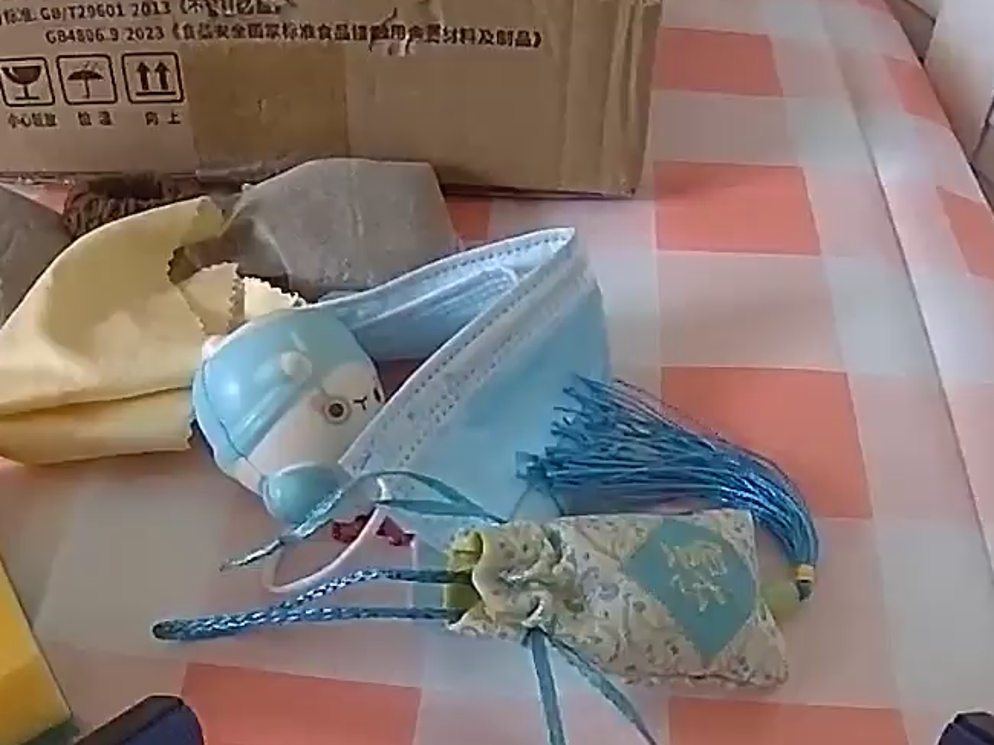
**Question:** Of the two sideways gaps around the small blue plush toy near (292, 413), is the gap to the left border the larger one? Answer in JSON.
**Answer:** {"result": "no"}

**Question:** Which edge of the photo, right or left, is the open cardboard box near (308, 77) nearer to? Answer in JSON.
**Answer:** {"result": "left"}

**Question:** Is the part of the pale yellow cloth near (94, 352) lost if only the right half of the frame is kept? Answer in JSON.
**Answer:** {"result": "yes"}

